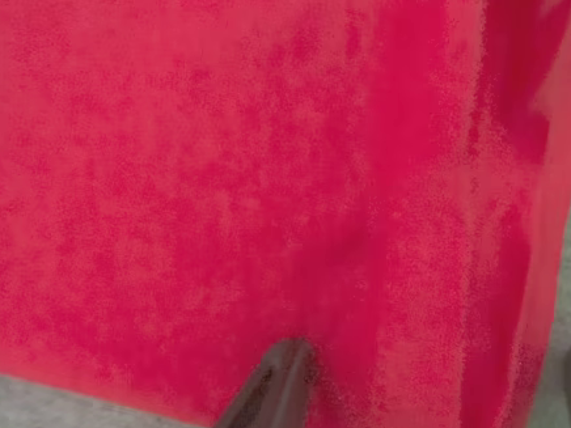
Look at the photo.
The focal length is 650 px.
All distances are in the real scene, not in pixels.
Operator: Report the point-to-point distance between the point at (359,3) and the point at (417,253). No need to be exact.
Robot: 39 millimetres
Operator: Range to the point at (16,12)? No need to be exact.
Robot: 110 millimetres
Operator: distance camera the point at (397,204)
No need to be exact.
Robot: 93 millimetres
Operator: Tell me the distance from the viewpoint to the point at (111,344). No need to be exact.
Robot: 106 millimetres
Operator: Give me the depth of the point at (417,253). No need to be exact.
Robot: 92 millimetres
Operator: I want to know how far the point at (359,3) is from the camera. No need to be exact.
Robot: 98 millimetres
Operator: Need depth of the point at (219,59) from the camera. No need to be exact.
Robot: 103 millimetres
